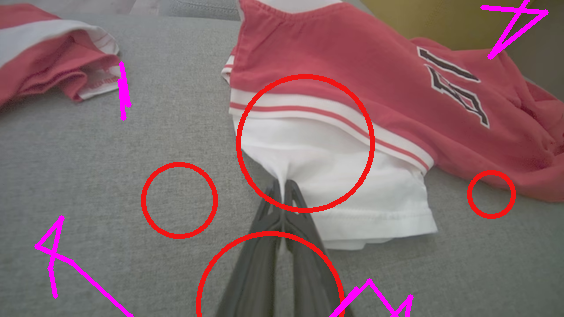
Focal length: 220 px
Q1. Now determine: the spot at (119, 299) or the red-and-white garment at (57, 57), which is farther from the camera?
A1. Looks like the red-and-white garment at (57, 57).

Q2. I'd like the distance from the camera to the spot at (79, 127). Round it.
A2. 14 centimetres or so.

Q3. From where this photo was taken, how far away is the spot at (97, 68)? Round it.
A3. Somewhere near 16 centimetres.

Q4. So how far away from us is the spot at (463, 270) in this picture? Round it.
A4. 14 centimetres from the camera.

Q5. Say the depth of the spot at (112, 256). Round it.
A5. The spot at (112, 256) sits about 10 centimetres away.

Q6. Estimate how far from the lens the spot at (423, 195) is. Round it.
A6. I'd say 14 centimetres.

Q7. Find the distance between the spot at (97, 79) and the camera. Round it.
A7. 16 centimetres, roughly.

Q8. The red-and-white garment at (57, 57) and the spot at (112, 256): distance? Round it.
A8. Straight line: 15 centimetres.

